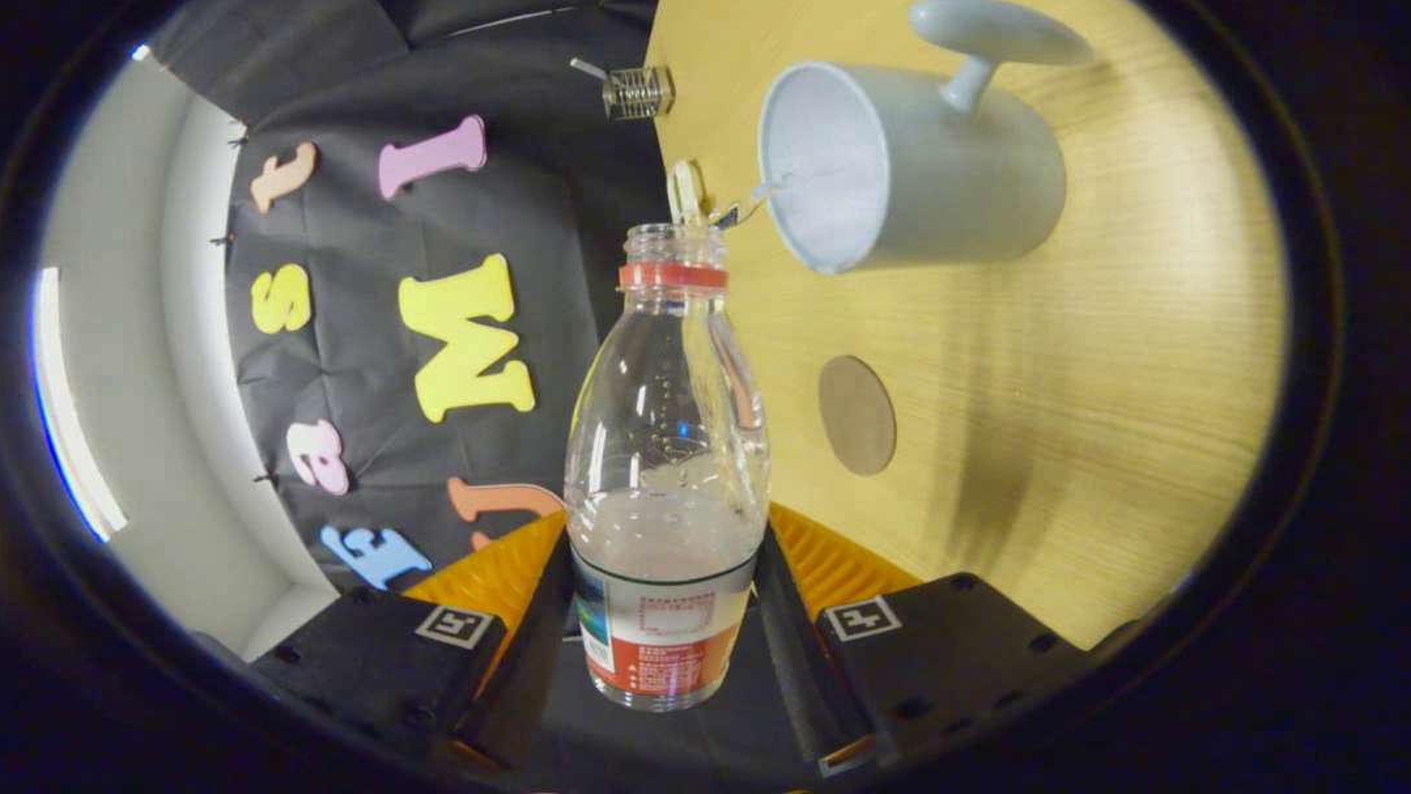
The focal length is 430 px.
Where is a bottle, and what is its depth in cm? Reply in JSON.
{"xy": [666, 467], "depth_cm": 10.0}
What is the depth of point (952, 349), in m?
0.201
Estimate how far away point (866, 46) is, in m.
0.178
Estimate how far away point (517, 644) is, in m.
0.064
